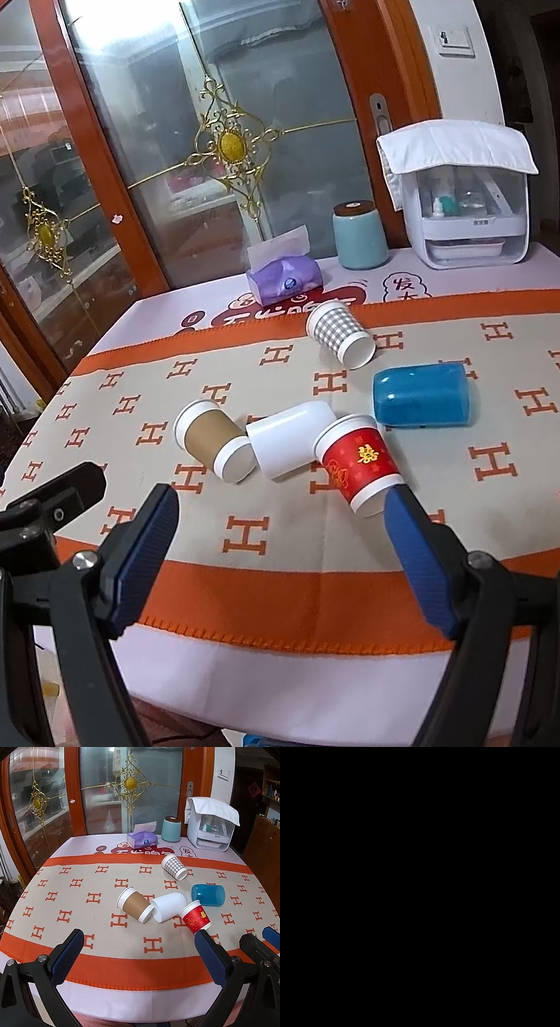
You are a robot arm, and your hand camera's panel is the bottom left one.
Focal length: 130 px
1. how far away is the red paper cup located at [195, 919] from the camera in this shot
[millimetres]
299 millimetres
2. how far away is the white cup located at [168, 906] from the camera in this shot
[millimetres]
329 millimetres
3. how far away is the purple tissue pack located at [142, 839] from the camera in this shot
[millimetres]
608 millimetres
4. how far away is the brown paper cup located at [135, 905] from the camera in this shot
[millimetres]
323 millimetres
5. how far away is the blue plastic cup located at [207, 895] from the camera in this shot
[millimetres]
363 millimetres
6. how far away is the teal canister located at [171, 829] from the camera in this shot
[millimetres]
639 millimetres
